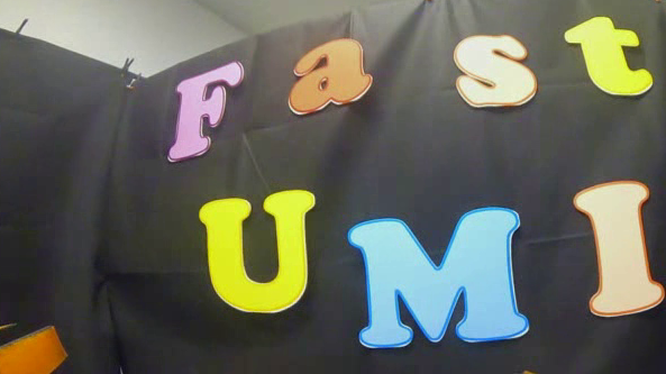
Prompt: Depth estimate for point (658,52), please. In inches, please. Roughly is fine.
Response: The camera is 22 inches from point (658,52).

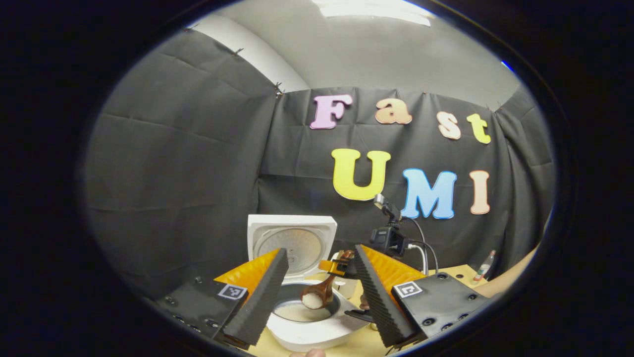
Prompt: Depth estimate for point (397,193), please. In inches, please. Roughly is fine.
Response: The camera is 32 inches from point (397,193).

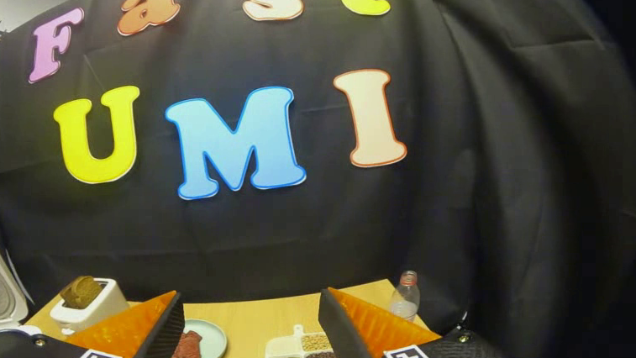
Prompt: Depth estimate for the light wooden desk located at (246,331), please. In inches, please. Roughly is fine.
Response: The camera is 21 inches from the light wooden desk located at (246,331).

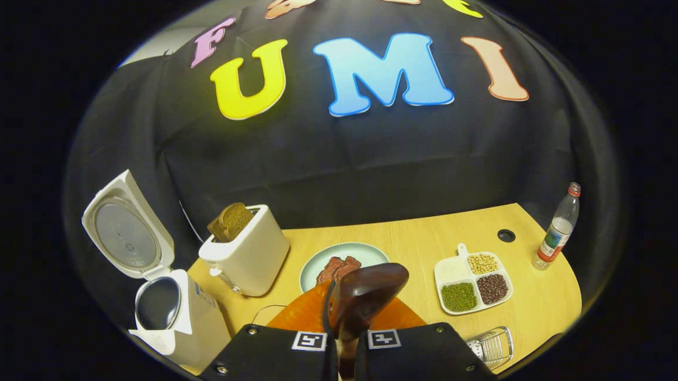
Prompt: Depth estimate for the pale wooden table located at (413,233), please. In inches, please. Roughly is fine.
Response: The camera is 18 inches from the pale wooden table located at (413,233).

